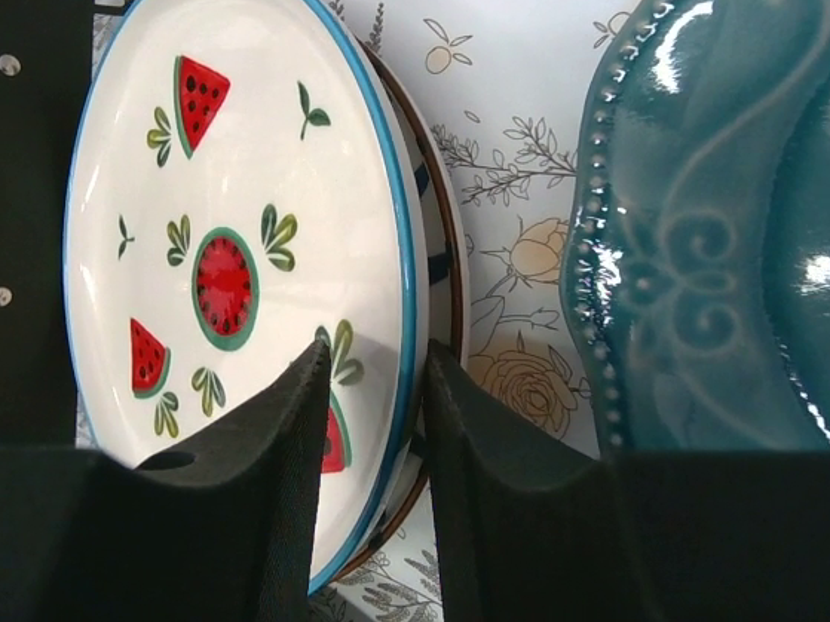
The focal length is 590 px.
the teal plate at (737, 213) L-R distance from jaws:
0.07 metres right
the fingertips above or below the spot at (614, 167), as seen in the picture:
below
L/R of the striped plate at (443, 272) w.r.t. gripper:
right
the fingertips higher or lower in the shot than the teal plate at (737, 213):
lower
